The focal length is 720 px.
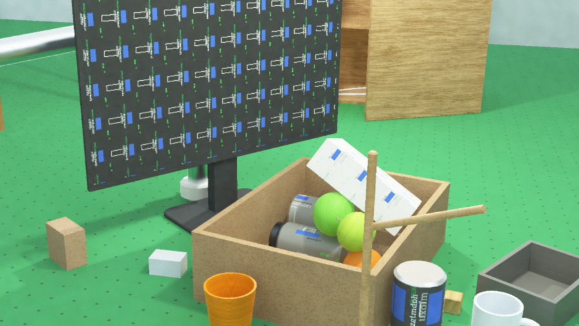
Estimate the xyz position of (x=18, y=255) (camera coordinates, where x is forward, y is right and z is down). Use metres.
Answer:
(1.282, -0.483, 0.164)

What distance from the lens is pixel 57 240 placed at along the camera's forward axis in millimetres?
1231

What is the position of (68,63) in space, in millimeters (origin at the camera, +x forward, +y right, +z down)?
(2796, -858, -386)

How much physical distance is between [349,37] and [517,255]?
1.40m

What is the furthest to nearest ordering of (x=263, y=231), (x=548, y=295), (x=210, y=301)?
(x=263, y=231), (x=548, y=295), (x=210, y=301)

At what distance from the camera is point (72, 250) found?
4.016ft

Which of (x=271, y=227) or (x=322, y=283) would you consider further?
(x=271, y=227)

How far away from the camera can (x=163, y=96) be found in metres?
1.28

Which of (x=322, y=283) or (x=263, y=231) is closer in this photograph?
(x=322, y=283)

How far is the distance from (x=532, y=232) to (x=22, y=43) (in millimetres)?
1012

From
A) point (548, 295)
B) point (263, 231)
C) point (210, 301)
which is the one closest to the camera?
point (210, 301)

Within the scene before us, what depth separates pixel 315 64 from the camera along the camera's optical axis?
4.903 feet

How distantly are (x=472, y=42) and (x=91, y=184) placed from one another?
130.5 cm

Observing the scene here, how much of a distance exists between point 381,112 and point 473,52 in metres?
0.33

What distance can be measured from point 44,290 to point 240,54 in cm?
54.9

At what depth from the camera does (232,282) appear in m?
1.05

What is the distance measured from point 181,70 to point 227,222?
0.986 ft

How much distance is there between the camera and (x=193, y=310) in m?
1.12

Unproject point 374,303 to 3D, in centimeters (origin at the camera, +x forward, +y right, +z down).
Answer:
(99.7, 11.8, 19.4)

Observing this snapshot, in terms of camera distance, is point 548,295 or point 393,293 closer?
point 393,293

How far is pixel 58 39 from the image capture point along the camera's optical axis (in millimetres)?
1281

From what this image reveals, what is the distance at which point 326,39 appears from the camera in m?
1.50

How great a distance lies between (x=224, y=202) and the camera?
145.4cm
